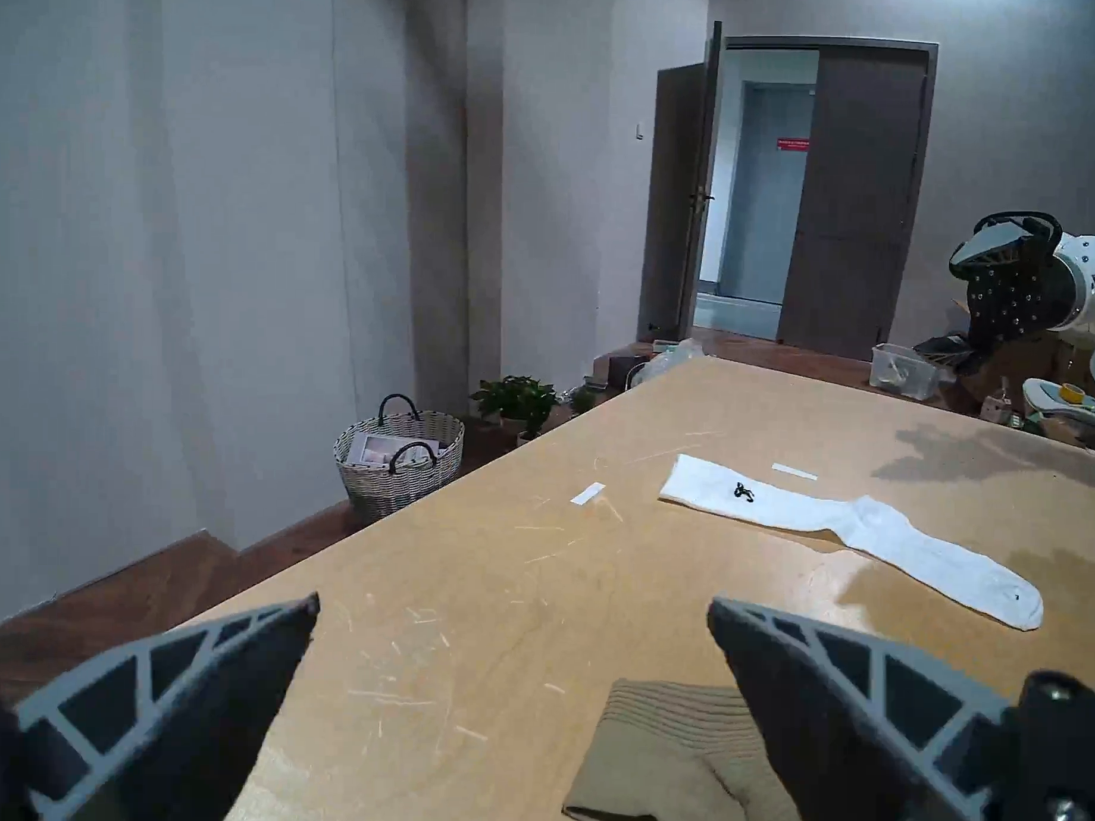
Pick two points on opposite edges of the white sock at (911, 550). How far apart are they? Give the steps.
Physical span ≈ 29.7 cm
Edges: (675, 464), (1041, 598)
Apparent span = √((1041 − 675)² + (598 − 464)²) = 390 px
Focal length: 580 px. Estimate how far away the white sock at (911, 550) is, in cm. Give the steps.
Depth = focal length × physical span / apparent span = 580 × 29.7 / 390 = 44.2 cm
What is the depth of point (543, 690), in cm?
30.6
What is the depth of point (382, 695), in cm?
29.7
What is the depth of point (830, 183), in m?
3.899
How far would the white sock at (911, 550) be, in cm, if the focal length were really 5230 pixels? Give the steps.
Depth = focal length × physical span / apparent span = 5230 × 29.7 / 390 = 398.3 cm
